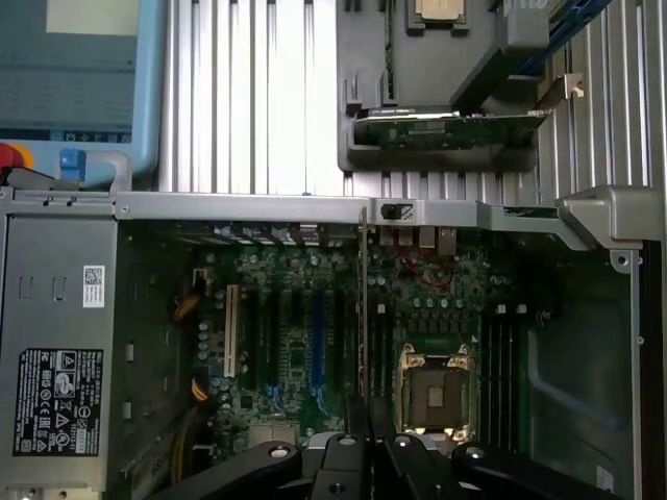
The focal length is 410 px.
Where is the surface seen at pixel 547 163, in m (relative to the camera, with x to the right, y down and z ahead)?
(0.229, -0.098, 0.434)

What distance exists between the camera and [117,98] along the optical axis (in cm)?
39.0

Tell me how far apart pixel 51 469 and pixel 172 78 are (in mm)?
362

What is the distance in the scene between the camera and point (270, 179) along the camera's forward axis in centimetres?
42.3

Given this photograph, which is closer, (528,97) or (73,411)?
(73,411)

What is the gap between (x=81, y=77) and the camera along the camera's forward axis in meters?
0.391

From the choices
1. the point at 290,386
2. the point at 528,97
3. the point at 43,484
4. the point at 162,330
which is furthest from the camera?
the point at 528,97

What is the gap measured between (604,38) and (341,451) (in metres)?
0.537

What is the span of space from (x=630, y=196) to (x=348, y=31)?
31.0 centimetres

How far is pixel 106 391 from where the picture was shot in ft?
0.812

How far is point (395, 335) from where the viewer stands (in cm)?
40.1

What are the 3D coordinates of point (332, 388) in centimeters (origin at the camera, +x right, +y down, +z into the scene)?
(0.0, 12.9, 39.6)

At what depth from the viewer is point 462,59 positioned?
1.404 ft

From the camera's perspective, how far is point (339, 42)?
426 millimetres

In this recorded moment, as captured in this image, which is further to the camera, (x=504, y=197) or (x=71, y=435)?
(x=504, y=197)

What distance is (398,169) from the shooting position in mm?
428

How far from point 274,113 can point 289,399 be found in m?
0.291
